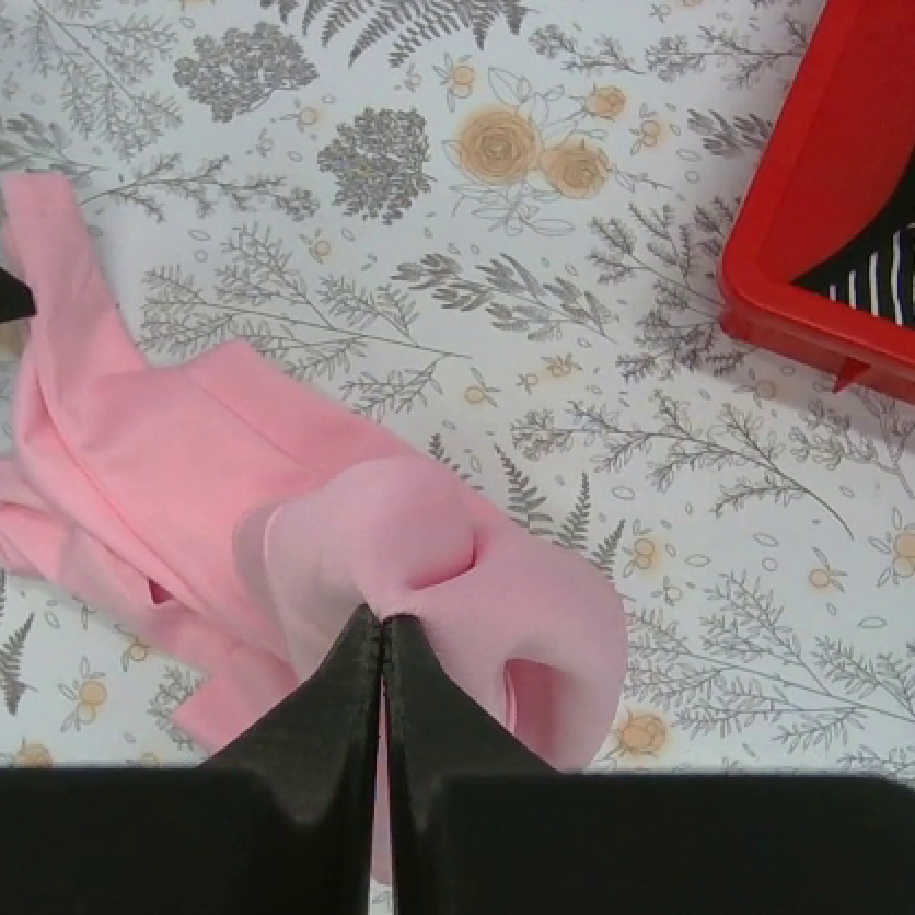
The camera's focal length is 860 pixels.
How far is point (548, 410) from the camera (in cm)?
40.6
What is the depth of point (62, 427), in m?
0.40
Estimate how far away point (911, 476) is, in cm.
38.6
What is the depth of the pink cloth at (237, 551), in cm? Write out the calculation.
True size ~ 14.1 cm
Opposite edges: (166, 650), (343, 408)
Apparent size = sqrt((343 - 166)**2 + (650 - 408)**2) = 300 px
Distance from the camera = focal length * true size / apparent size = 860 * 14.1 / 300 = 40.4 cm
